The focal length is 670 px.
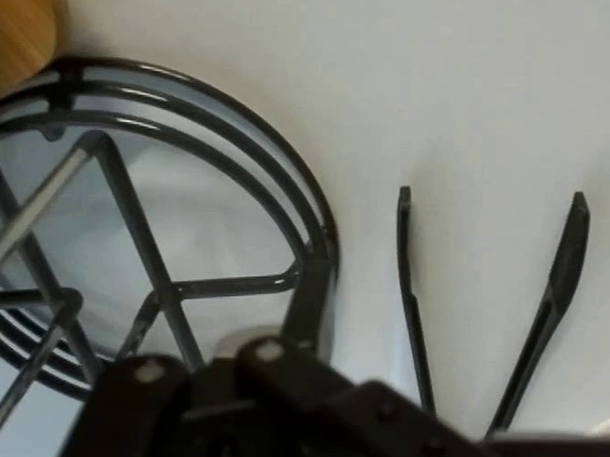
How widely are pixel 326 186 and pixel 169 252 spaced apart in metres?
0.082

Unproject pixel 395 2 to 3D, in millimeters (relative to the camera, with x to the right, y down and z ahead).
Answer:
(32, -79, 230)

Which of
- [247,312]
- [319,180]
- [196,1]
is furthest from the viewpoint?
[247,312]

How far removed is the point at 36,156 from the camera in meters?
0.290

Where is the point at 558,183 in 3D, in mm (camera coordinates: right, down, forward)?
(102, -18, 259)

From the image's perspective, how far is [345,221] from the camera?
285 millimetres

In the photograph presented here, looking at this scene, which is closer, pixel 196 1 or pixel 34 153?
pixel 196 1

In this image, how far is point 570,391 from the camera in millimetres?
320

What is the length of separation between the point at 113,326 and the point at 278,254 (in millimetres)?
98

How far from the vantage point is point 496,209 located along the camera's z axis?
270mm

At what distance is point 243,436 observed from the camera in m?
0.118

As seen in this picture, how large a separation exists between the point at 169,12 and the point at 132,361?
16.8cm

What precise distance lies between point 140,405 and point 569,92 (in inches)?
7.77

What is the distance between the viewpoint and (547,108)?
0.243 m

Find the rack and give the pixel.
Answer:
(148,253)

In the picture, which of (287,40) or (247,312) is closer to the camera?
(287,40)

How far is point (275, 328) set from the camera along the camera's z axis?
1.066 ft

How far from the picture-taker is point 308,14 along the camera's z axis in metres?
0.238
